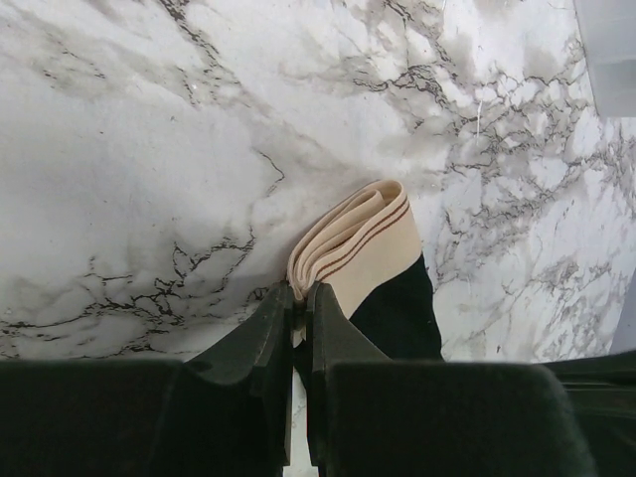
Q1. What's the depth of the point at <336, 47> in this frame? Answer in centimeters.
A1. It's roughly 15.1 cm from the lens.

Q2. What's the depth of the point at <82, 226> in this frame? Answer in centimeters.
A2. Looks like 11.0 cm.

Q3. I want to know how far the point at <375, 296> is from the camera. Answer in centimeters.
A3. Roughly 17.7 cm.

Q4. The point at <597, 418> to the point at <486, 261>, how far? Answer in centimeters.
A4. 16.5 cm or so.

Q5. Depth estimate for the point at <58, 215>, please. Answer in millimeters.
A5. 105 mm.

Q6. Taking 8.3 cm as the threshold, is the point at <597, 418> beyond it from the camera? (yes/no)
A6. yes

